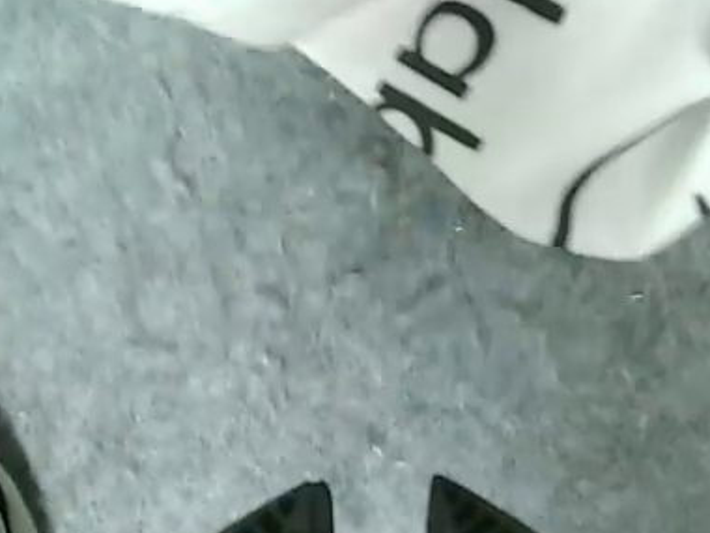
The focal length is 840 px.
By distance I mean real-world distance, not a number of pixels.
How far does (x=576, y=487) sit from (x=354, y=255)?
0.290 ft

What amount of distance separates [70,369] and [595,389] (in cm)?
14.4

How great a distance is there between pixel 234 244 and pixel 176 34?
54mm

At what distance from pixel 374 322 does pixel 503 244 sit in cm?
4.0

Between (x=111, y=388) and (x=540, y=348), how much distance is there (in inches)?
4.66

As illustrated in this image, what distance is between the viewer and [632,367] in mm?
221

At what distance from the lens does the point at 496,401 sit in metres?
0.23

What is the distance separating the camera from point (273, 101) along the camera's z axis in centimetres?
21.7

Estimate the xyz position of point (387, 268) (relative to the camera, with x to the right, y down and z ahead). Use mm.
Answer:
(9, 1, 222)

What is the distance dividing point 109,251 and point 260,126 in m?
0.05

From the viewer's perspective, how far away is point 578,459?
227mm

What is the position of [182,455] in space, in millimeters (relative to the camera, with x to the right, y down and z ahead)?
(-49, 53, 236)

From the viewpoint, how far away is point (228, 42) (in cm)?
21.5

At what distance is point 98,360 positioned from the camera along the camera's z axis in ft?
0.77

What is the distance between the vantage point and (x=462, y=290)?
0.22 metres

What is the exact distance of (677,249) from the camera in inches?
8.43

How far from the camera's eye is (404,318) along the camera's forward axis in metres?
0.22

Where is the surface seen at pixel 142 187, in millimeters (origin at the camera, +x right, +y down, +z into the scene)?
(-56, -20, 224)
